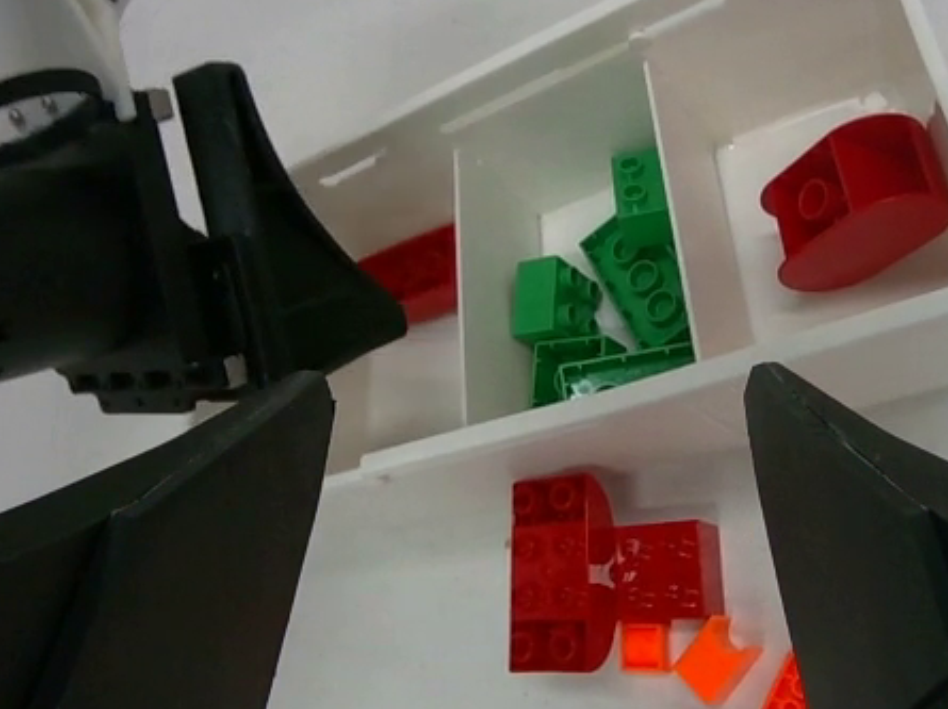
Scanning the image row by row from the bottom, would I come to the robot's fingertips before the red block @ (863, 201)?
yes
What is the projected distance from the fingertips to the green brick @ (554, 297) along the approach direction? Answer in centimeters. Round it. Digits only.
12
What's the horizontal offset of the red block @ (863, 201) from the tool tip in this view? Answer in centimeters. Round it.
right: 10
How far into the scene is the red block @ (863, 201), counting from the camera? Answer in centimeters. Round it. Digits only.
25
